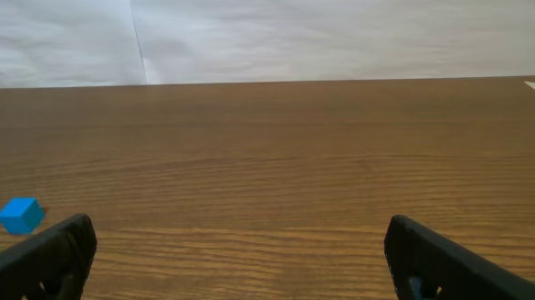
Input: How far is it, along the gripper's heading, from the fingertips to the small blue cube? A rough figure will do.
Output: Approximately 153 mm.
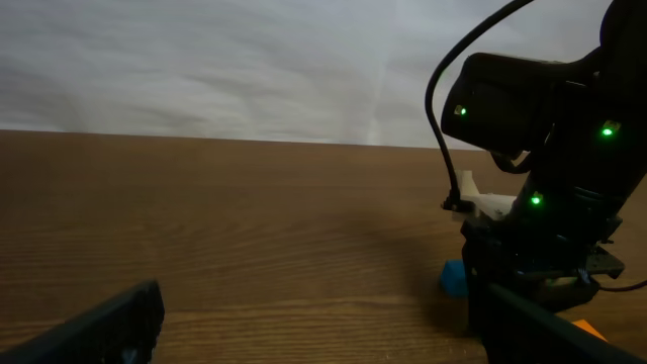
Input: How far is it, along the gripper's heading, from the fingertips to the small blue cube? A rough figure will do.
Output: Approximately 199 mm.
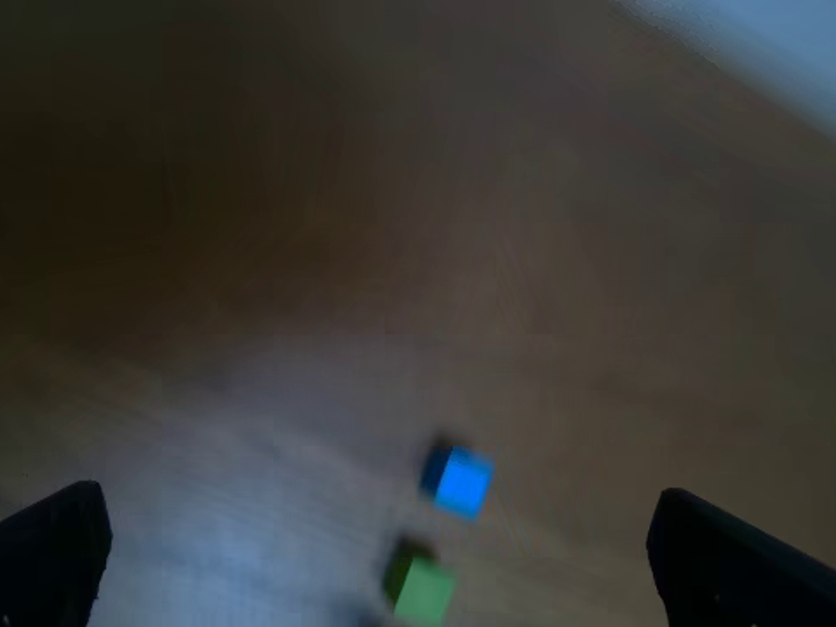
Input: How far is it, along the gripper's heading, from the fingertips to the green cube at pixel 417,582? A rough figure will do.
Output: Approximately 126 mm.
